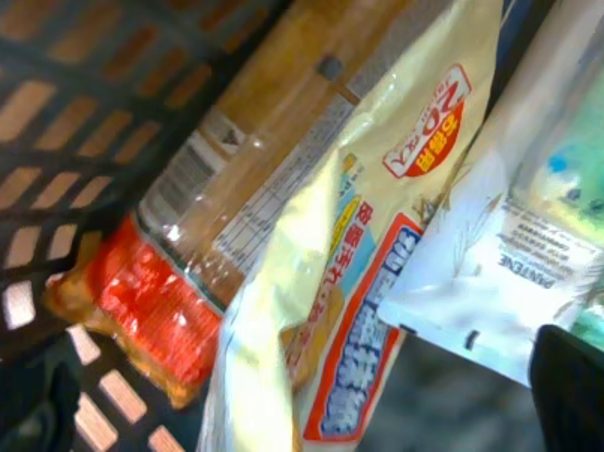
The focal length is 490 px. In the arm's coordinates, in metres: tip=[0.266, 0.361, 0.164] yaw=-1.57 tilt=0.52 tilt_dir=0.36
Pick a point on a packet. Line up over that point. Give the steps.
Packet: pixel (355, 214)
Spot straight below the gripper: (346, 291)
Gap right in the image ≈ 0.003 m
Gap up in the image ≈ 0.026 m
Image right, in the arm's axes = (cos(yaw), sin(yaw)) = (cos(-1.57), sin(-1.57)) = (0.001, -1.000)
Image up, in the arm's axes = (-sin(yaw), cos(yaw)) = (1.000, 0.001)
Move = gap right · image right + gap up · image up = 0.003 · (0.001, -1.000) + 0.026 · (1.000, 0.001) = (0.026, -0.003) m
New position = tip + move = (0.266, 0.361) + (0.026, -0.003) = (0.292, 0.358) m
Distance to move = √(0.026² + (-0.003)²) = 0.026 m
Lined up to begin with (within 0.02 m)? 0.026 ≥ 0.02, so no
